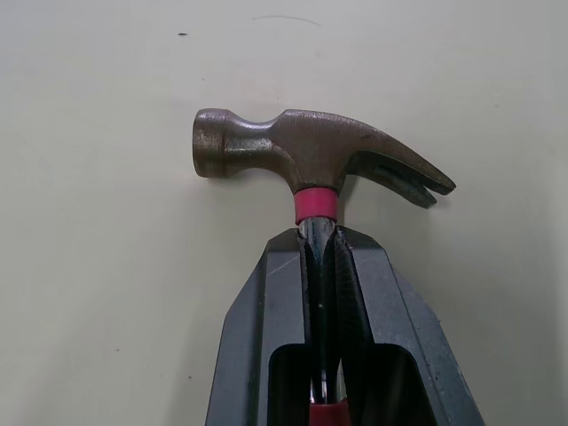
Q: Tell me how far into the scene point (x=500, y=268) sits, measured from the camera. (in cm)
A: 10.2 cm
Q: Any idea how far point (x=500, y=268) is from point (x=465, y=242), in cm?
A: 1.2 cm
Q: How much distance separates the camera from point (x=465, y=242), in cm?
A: 10.6 cm
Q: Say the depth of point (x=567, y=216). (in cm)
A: 10.6 cm
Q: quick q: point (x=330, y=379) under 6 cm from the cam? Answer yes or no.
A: no
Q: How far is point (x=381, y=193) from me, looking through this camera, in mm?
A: 114 mm
